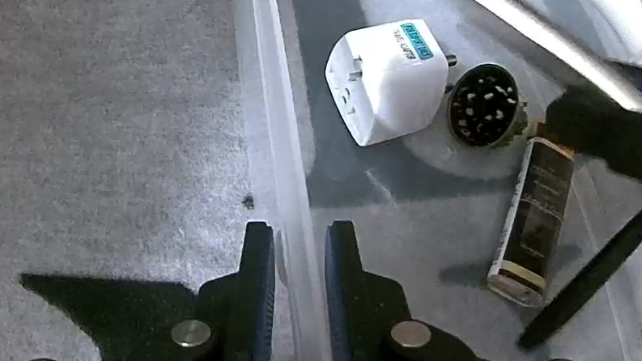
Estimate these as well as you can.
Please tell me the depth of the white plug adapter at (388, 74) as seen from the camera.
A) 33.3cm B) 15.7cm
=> B
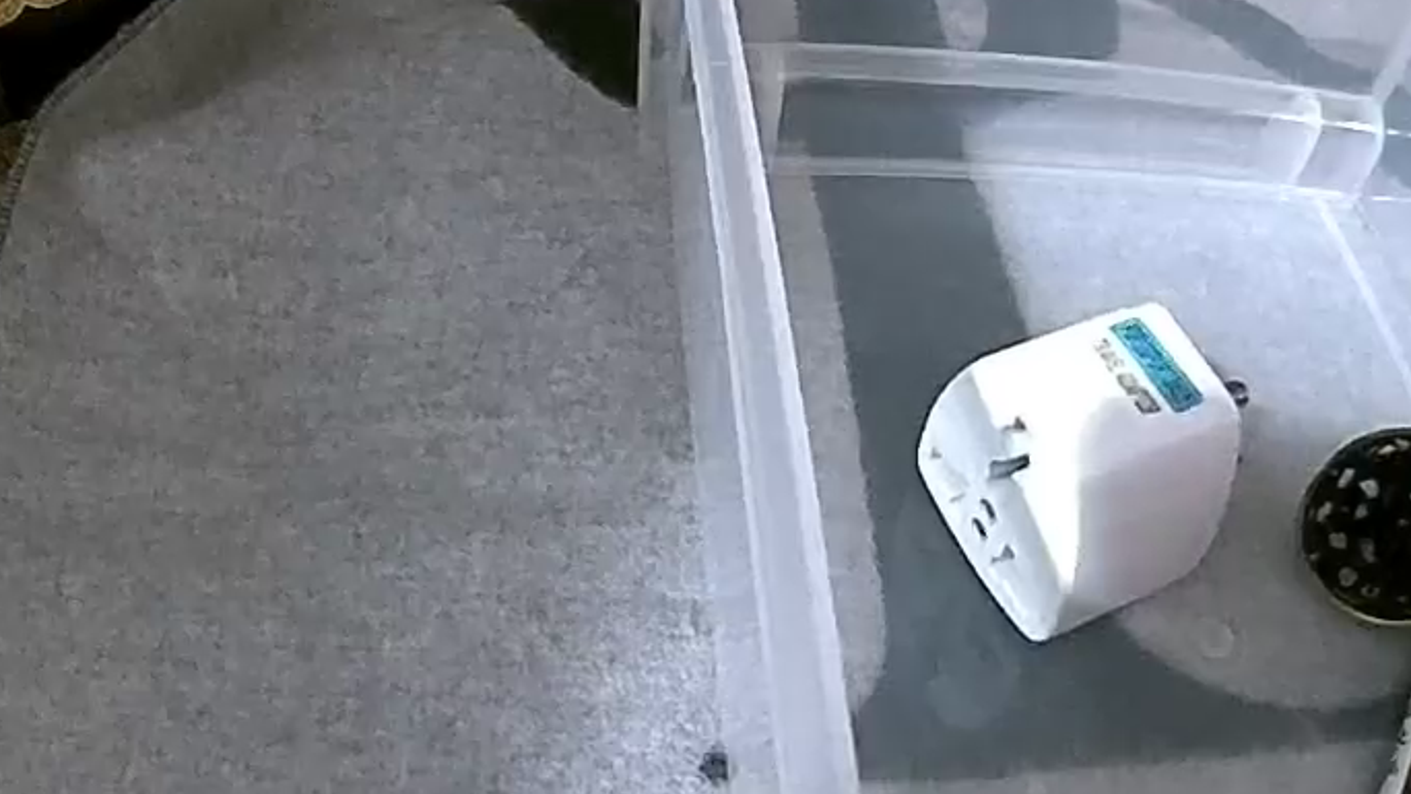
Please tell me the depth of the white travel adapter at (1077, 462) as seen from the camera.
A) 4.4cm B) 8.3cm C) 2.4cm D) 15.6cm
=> D
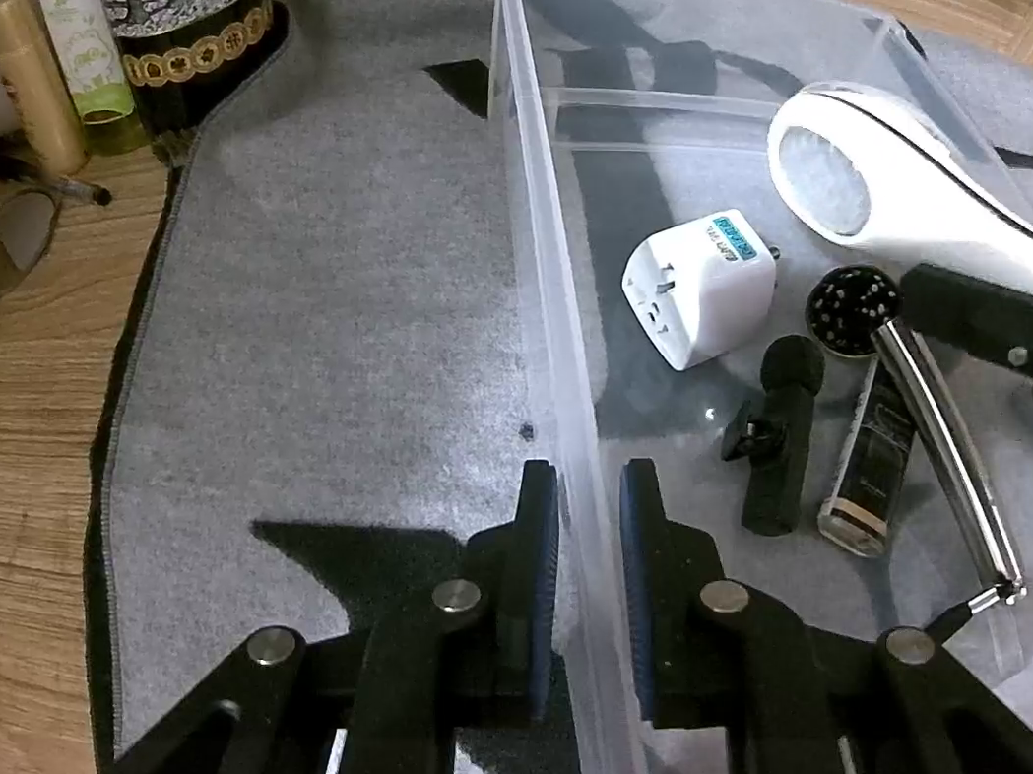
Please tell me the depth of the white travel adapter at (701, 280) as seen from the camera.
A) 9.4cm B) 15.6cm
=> B
